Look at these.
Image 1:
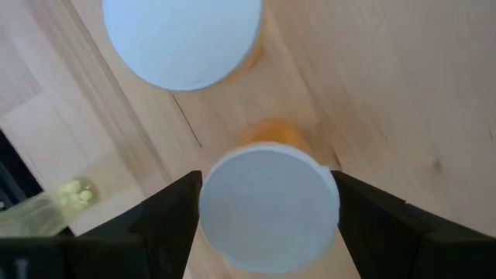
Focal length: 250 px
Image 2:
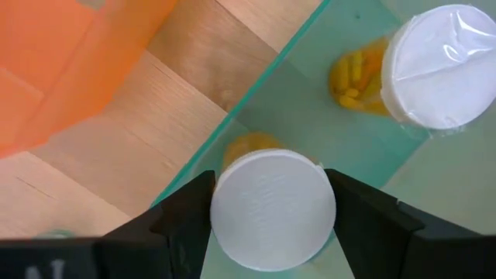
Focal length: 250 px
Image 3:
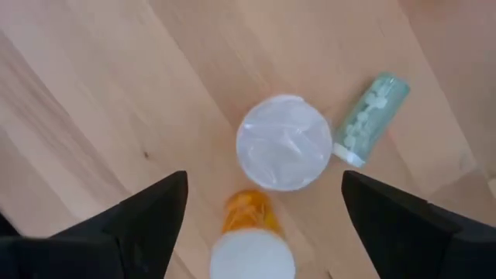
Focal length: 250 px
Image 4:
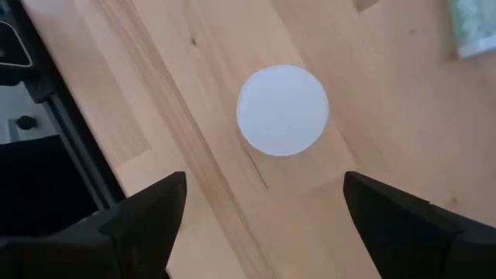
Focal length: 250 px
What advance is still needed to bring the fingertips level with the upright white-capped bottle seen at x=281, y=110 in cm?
2.6
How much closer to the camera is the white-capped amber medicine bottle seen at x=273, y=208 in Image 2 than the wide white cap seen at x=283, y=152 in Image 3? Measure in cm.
4.0
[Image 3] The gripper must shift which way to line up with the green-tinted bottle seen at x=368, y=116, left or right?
right
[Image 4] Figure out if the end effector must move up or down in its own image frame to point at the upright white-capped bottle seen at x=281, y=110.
up
